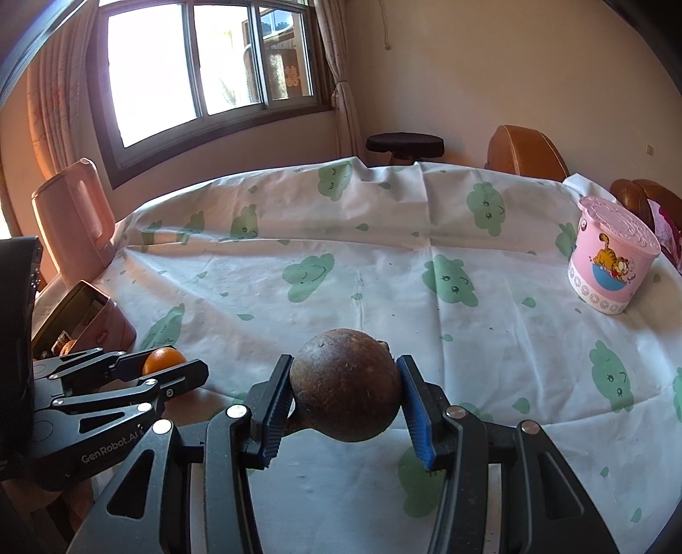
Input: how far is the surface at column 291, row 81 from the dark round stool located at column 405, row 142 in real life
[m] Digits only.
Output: 1.00
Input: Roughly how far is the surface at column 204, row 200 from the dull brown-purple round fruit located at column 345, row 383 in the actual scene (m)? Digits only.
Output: 0.35
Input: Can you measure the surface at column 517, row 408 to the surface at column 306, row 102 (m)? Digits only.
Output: 2.21
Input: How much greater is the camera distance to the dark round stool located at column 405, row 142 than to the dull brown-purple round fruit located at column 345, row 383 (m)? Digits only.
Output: 1.49
